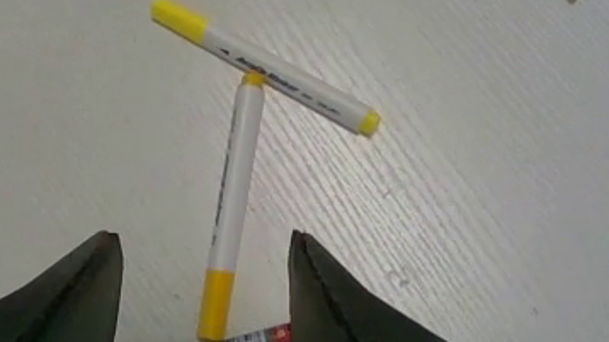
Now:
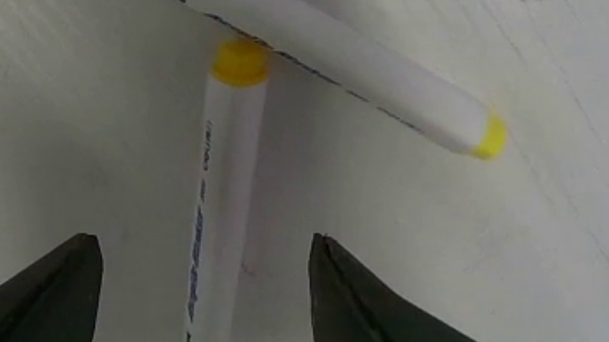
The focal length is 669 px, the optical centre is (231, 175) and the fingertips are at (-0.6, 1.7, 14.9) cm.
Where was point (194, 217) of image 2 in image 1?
[223, 165]
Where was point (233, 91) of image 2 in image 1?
[248, 88]
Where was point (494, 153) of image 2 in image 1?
[374, 133]
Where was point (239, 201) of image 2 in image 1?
[247, 157]
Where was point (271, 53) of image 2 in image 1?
[266, 80]
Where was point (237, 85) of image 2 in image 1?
[249, 85]
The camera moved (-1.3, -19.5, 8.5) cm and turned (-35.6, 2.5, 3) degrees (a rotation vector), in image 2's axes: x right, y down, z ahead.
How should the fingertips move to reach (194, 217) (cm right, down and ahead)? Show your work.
Match in image 1: (223, 165)
Lens distortion: small
Without the rotation = (223, 165) rotated by (35.6, -2.5, -3) degrees = (173, -318)
Shift in y = -318 - 217 = -535 px
Pixels from centre = -318 - 175 = -493 px
Depth = (focal length * move down - pixels from centre * move ahead) / shift = (669 * (-19.5) - (-493) * 8.5) / (-535) = (-13045.5 - (-4190.5)) / (-535) = -8855 / (-535) = 16.6 cm
Right of the camera = (x - centre x) * depth / focal length = (194 - 231) * 16.6 / 669 = -0.9 cm
Down from the camera = (y - centre y) * depth / focal length = (217 - 175) * 16.6 / 669 = 1.0 cm
Offset = (right, down, depth) - fingertips = (-0.9, 1.0, 16.6) - (-0.6, 1.7, 14.9) = (-0.3, -0.7, 1.7) cm
Would the fingertips close on that exact spot? maybe
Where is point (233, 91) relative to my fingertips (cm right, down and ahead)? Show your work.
Match in image 1: (248, 88)
Lens distortion: small
Without the rotation = (248, 88) rotated by (35.6, -2.5, -3) degrees = (198, -449)
Shift in y = -449 - 91 = -540 px
Pixels from centre = -449 - 175 = -624 px
Depth = (focal length * move down - pixels from centre * move ahead) / shift = (669 * (-19.5) - (-624) * 8.5) / (-540) = (-13045.5 - (-5304)) / (-540) = -7741.5 / (-540) = 14.3 cm
Right of the camera = (x - centre x) * depth / focal length = (233 - 231) * 14.3 / 669 = 0.0 cm
Down from the camera = (y - centre y) * depth / focal length = (91 - 175) * 14.3 / 669 = -1.8 cm
Offset = (right, down, depth) - fingertips = (0.0, -1.8, 14.3) - (-0.6, 1.7, 14.9) = (0.6, -3.5, -0.6) cm
Would the fingertips close on that exact spot? no
